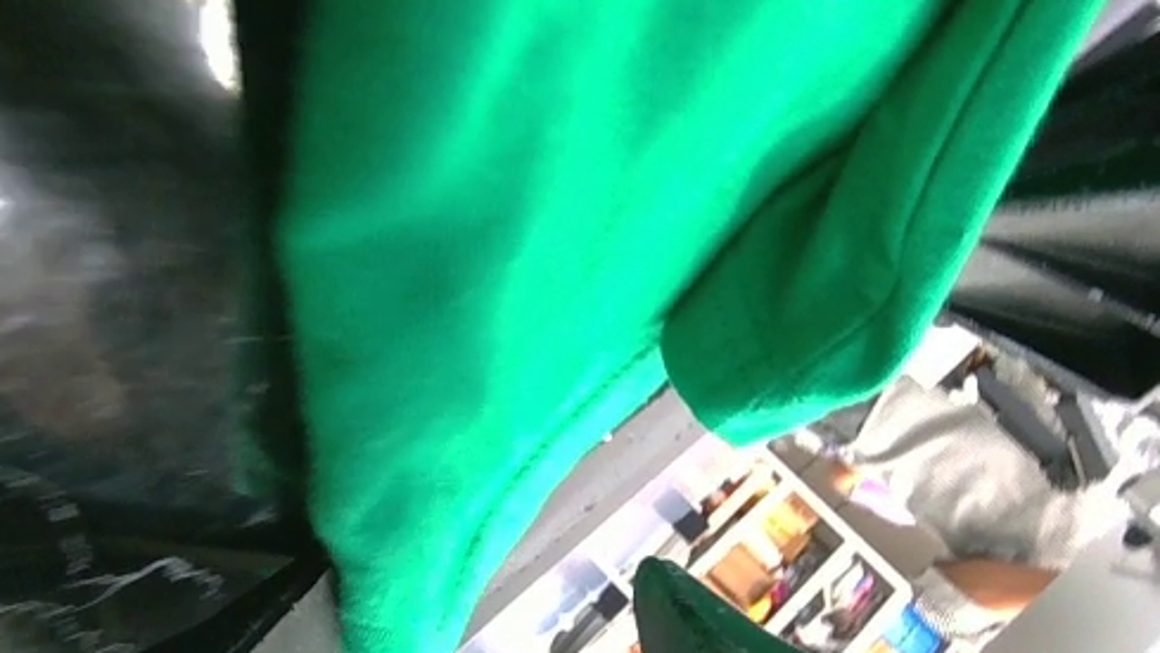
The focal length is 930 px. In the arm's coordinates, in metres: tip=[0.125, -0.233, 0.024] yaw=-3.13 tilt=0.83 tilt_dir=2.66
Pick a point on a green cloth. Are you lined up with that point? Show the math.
Green cloth: at (698, 115)
Where the gripper would land, going straight down: (453, 546)
Offset right in the image ~ 0.042 m
Offset up in the image ~ 0.066 m
Image right, in the arm's axes = (cos(yaw), sin(yaw)) = (cos(-3.13), sin(-3.13)) = (-1.000, -0.012)
Image up, in the arm's axes = (-sin(yaw), cos(yaw)) = (0.012, -1.000)
Move = offset right * image right + offset up * image up = 0.042 * (-1.000, -0.012) + 0.066 * (0.012, -1.000) = (-0.041, -0.067) m
Goal = tip + move = (0.125, -0.233) + (-0.041, -0.067) = (0.084, -0.300) m
Distance to move = sqrt((-0.041)**2 + (-0.067)**2) = 0.079 m
Lined up (within 0.02 m)? 0.079 >= 0.02, so no
